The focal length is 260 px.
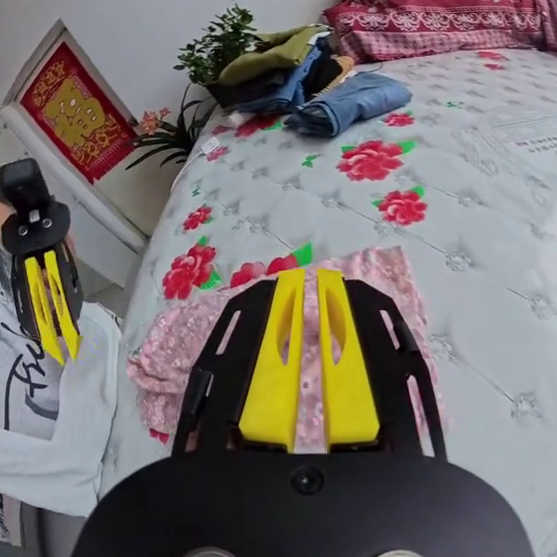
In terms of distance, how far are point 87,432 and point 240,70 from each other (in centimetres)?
106.2

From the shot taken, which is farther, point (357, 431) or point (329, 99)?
point (329, 99)

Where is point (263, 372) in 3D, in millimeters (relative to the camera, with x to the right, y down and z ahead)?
(-5, 28, 75)

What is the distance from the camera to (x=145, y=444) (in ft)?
1.047

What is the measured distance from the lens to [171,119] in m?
1.476

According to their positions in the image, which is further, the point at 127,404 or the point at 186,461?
the point at 127,404

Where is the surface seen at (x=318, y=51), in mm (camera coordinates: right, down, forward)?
(119, -776, 691)

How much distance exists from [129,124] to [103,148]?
13.39 inches

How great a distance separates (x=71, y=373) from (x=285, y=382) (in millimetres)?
462

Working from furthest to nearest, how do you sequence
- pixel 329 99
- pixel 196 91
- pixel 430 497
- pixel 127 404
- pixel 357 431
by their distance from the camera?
1. pixel 196 91
2. pixel 329 99
3. pixel 127 404
4. pixel 357 431
5. pixel 430 497

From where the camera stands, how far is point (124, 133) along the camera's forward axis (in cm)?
173.2

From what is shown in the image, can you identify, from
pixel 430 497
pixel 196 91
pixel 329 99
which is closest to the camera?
pixel 430 497

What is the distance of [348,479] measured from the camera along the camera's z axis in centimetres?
4.3

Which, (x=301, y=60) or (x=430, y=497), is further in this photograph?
(x=301, y=60)

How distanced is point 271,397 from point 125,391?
0.431 meters

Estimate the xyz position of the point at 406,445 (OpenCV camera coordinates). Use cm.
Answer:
(3.1, 4.1, 5.1)

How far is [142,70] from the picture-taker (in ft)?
4.131

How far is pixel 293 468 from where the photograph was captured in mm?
46

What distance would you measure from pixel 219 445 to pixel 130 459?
0.375 metres

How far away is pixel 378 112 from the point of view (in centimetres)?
56.2

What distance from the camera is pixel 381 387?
6.6 centimetres

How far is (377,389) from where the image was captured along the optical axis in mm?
65

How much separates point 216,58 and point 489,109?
3.625 feet
